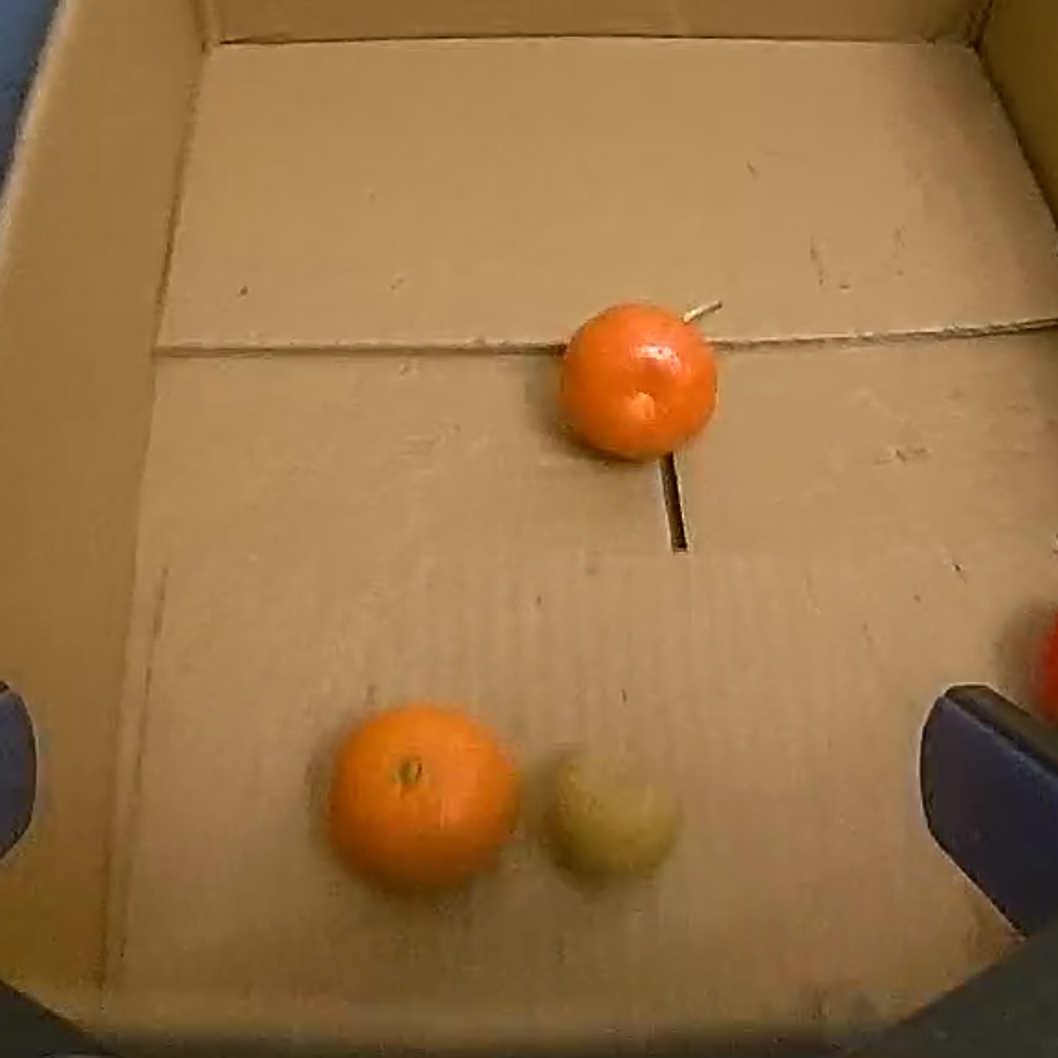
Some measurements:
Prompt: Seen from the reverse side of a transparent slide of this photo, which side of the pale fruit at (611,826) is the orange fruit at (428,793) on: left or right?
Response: Right

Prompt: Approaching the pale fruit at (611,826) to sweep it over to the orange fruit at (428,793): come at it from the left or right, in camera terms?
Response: Right

